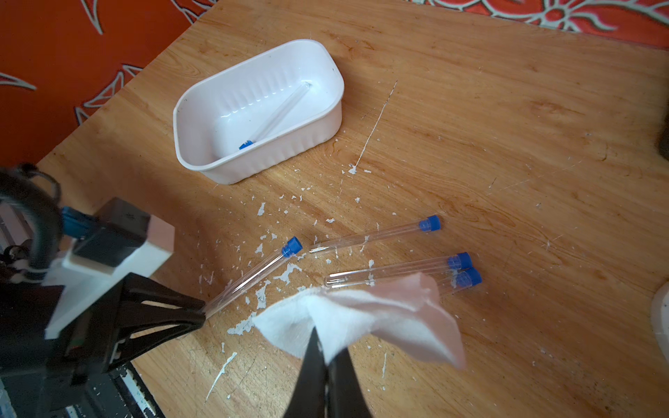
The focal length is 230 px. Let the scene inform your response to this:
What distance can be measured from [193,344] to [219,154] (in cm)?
25.7

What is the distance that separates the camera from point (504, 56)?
1.216ft

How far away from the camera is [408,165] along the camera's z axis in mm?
324

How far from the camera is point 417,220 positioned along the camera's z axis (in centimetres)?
29.1

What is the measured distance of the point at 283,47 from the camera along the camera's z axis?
37.4 cm

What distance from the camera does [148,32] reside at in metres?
0.570

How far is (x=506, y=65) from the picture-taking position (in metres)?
0.363

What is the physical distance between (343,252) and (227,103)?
31.5 centimetres

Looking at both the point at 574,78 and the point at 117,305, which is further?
the point at 574,78

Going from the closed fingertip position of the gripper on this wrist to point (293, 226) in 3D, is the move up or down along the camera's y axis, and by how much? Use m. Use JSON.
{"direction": "up", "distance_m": 0.021}

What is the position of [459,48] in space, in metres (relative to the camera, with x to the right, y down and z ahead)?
(0.223, -0.244, 0.395)

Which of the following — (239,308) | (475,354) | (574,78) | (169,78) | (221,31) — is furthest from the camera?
(221,31)

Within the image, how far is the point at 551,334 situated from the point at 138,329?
0.378 meters

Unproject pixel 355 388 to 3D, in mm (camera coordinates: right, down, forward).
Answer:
(8, 47, 64)

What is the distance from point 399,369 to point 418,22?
525 millimetres

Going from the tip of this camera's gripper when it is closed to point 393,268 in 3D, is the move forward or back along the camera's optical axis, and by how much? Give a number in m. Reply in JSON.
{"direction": "forward", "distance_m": 0.177}

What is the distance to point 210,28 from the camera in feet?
1.859

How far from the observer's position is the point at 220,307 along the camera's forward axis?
29.1cm

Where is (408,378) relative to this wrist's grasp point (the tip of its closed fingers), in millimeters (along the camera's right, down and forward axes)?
(79, 110, 136)

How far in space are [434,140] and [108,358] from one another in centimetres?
40.5

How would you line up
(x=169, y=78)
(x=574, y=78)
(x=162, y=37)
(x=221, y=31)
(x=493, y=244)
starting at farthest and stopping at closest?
(x=162, y=37) > (x=221, y=31) > (x=169, y=78) > (x=574, y=78) > (x=493, y=244)

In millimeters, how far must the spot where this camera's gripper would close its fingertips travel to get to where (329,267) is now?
194

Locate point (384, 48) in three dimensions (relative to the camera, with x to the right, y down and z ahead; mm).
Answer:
(105, -264, 428)

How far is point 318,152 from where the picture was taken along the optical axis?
1.181 feet

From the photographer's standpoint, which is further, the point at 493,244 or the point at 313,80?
the point at 313,80

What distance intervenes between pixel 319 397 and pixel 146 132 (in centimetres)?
55.0

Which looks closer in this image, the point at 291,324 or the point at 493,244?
the point at 291,324
